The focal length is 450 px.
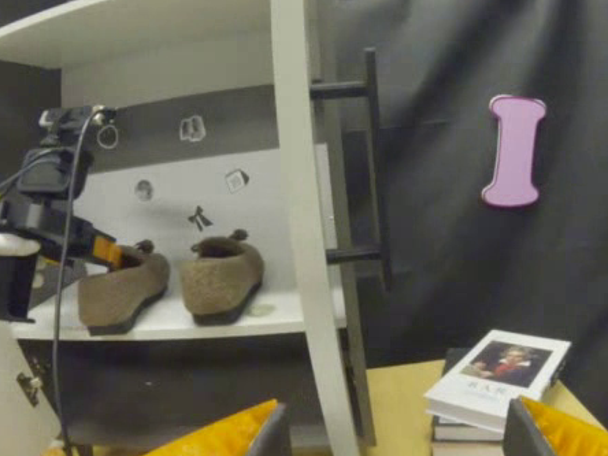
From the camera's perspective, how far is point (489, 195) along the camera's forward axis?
95.9 centimetres

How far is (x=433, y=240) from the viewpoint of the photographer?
3.242ft

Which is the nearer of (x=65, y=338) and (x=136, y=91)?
(x=65, y=338)

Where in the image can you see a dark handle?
[374,159]

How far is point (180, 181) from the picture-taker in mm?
754

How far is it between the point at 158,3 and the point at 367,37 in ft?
1.939

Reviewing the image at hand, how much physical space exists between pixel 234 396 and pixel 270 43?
65.9 centimetres

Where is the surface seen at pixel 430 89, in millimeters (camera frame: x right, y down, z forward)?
(280, -365, 930)

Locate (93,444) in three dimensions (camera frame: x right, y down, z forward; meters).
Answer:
(-0.328, 0.347, 0.518)

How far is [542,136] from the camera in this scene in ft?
3.027

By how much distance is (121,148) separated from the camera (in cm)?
74.6

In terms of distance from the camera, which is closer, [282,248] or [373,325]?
[282,248]

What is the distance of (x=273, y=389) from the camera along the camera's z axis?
2.125 feet

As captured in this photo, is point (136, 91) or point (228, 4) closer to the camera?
point (228, 4)

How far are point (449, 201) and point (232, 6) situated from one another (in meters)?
0.687

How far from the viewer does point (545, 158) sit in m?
0.929

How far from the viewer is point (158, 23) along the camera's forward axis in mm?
562

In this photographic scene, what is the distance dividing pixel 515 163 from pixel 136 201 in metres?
0.834
